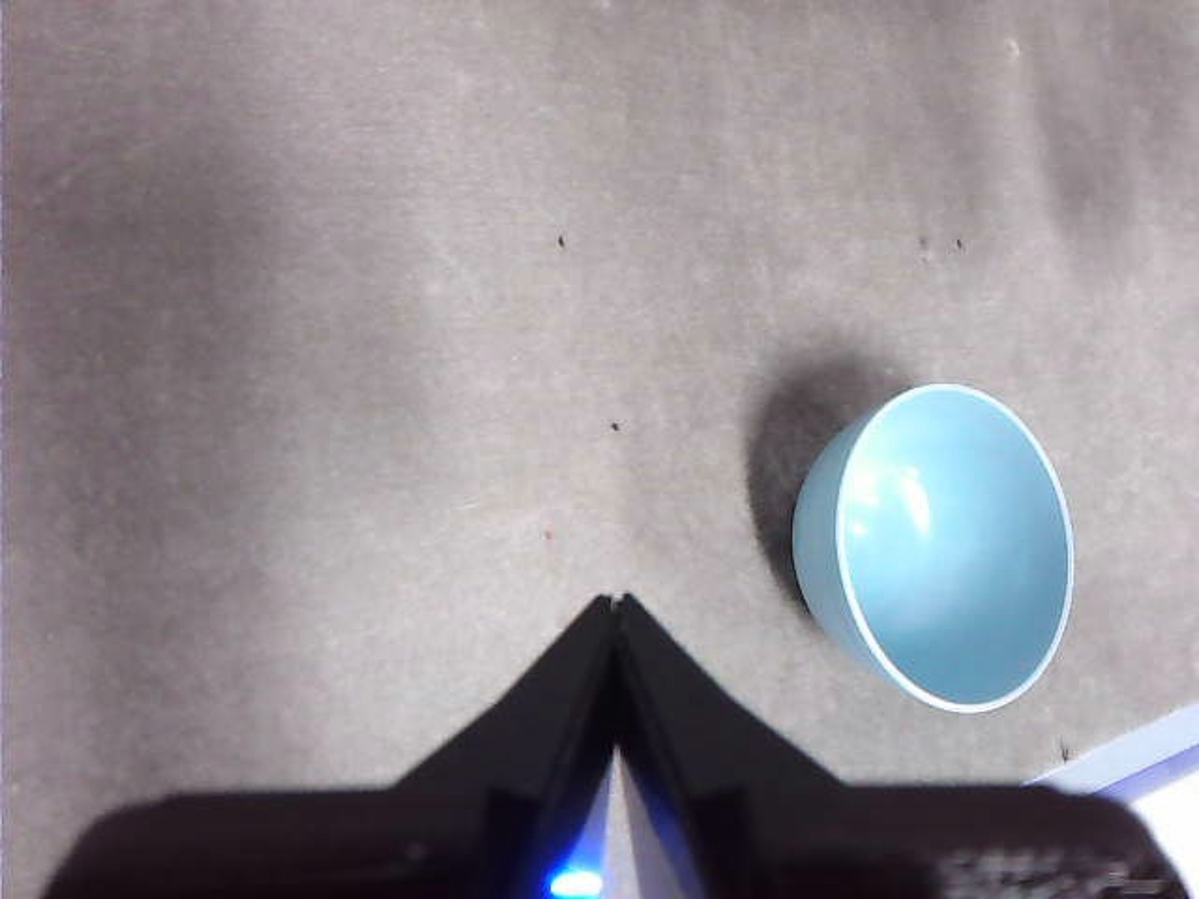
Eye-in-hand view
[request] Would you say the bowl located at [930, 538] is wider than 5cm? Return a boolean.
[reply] true
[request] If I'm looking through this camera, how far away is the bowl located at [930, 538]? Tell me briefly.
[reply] The estimated depth of the bowl located at [930, 538] from the camera is 37.8cm.
